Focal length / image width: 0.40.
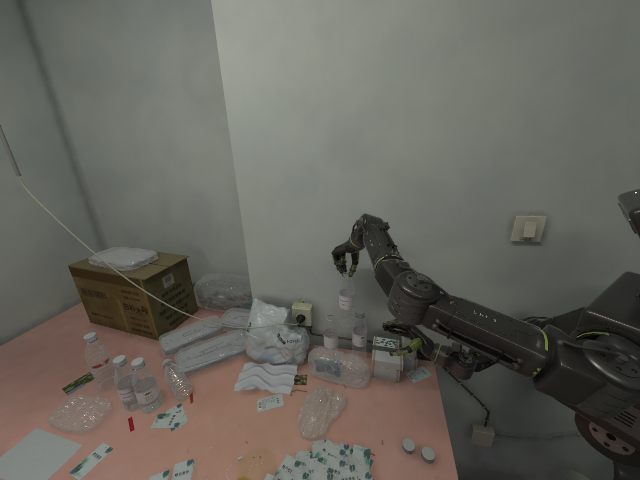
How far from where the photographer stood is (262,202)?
104.9 cm

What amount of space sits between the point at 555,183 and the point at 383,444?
93.7 cm

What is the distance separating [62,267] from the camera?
153.1 cm

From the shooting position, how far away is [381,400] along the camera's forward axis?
3.088ft

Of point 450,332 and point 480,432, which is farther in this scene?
point 480,432

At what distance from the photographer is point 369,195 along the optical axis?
3.108 ft

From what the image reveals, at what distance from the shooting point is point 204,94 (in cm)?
125.8

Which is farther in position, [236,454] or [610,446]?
[236,454]

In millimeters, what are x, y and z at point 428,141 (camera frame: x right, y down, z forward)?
(341, -310, 848)

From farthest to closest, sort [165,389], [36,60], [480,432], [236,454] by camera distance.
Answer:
[36,60], [480,432], [165,389], [236,454]

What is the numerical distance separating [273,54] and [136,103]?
0.917 m

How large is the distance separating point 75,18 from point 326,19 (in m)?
1.321

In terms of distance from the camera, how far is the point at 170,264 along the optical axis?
126.8 cm

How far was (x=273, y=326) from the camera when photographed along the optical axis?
1098 mm

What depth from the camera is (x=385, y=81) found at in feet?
2.683

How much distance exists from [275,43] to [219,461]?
49.87 inches

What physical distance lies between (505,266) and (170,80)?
1.621 metres

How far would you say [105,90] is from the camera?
4.471 ft

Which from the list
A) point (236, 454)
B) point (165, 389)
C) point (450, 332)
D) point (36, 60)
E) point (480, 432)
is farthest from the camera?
point (36, 60)

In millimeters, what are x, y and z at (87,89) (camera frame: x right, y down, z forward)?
(-1192, -772, 1383)

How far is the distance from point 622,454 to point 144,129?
199.1cm

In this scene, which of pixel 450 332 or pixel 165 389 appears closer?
pixel 450 332

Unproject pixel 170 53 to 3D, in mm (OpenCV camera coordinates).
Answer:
(-680, -849, 1228)
